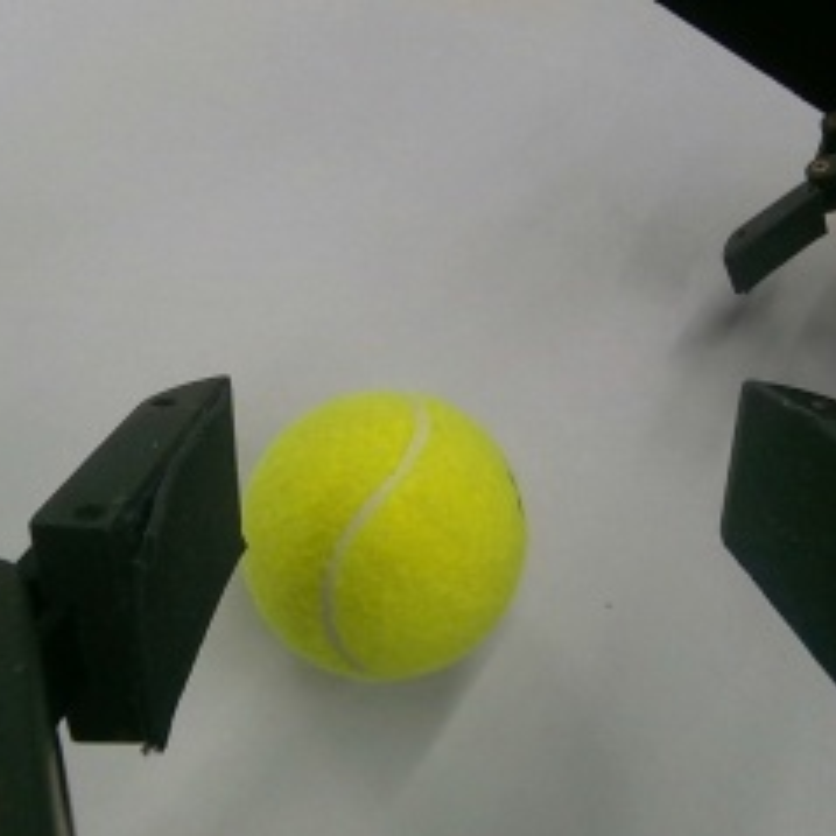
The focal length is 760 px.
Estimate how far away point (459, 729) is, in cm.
19.5
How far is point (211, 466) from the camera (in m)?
0.090
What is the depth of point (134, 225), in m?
0.246
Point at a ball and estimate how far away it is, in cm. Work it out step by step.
Location: (386, 533)
Edges: (384, 393), (384, 680)
Size in pixels = 680 - 393 = 287 px
True size ~ 6.1 cm
Distance from the camera = focal length * true size / size in pixels = 760 * 6.1 / 287 = 16.2 cm
